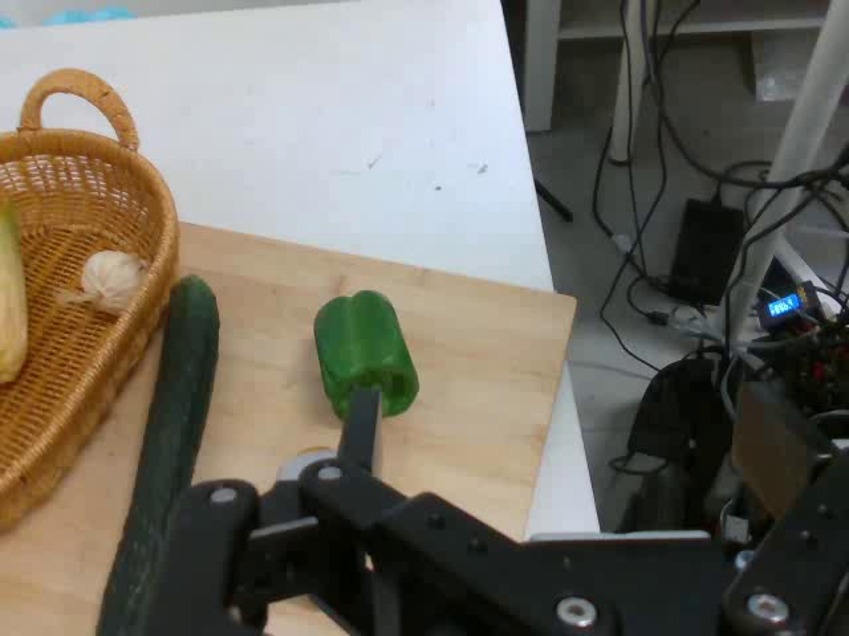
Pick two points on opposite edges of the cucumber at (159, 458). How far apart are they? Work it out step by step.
True span ≈ 3.4 cm
Edge pixels: (140, 454), (192, 466)
Span in pixels = sqrt((192 - 140)^2 + (466 - 454)^2) = 53 px
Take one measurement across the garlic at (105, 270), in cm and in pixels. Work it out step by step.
True span ≈ 4.4 cm
Edge pixels: (97, 307), (110, 250)
Span in pixels = sqrt((110 - 97)^2 + (307 - 250)^2) = 58 px
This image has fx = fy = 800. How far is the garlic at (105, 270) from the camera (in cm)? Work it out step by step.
Depth = focal length * true span / span in pixels = 800 * 4.4 / 58 = 60.7 cm
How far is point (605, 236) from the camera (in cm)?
184.7
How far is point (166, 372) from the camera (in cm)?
56.5
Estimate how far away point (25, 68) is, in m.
0.862
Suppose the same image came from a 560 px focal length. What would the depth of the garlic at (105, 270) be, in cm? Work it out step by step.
Depth = focal length * true span / span in pixels = 560 * 4.4 / 58 = 42.5 cm
